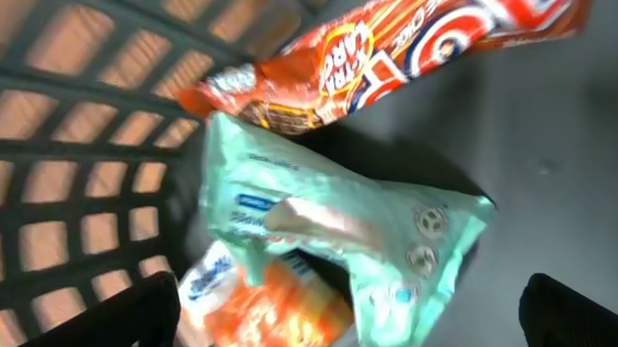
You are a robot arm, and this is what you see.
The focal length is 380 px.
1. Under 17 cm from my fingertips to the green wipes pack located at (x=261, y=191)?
yes
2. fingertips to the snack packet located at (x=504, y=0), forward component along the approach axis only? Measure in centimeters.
The snack packet located at (x=504, y=0) is 6 cm ahead.
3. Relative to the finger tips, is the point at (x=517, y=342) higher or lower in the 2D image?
In the 2D image, the point at (x=517, y=342) appears lower than the finger tips.
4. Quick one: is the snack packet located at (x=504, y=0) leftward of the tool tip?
no
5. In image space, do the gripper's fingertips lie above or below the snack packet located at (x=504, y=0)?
In the image, the gripper's fingertips are below the snack packet located at (x=504, y=0).
